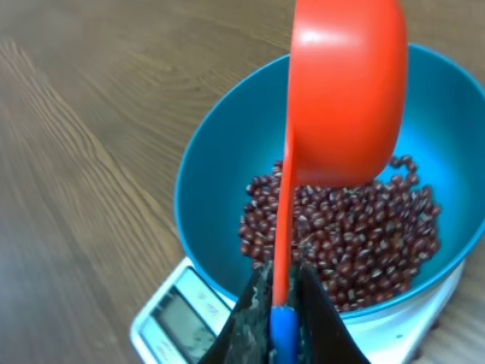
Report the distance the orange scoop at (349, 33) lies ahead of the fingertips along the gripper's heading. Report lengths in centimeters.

Around 2.7 centimeters forward.

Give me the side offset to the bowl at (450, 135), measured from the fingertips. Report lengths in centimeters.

I'd say 8.9 centimeters right.

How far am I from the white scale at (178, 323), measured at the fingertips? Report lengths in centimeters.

Close to 19.6 centimeters.

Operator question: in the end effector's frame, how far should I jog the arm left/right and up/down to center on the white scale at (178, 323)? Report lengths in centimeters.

Shift 7.7 centimeters left and 14.2 centimeters down.

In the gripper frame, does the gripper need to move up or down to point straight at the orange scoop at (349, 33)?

Shift up.

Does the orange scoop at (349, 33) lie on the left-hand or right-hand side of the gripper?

Right, I think.

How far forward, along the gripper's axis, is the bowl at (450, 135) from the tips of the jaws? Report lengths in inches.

5.3 inches more.

